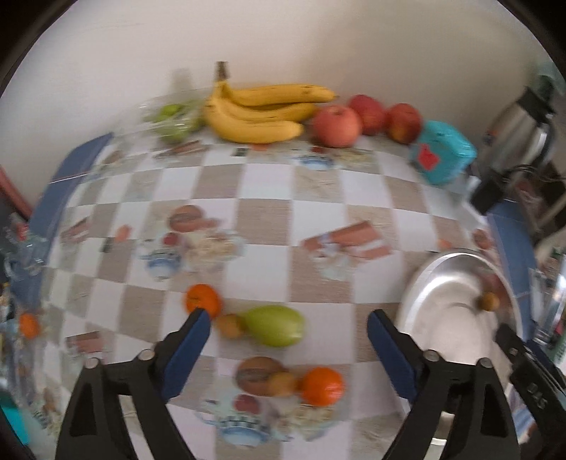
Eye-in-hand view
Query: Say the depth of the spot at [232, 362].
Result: Depth: 184 millimeters.
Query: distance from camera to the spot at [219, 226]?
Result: Its depth is about 247 millimeters.
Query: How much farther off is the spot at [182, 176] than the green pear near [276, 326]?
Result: Approximately 113 millimeters.
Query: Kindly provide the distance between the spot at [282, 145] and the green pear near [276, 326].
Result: approx 265 millimeters
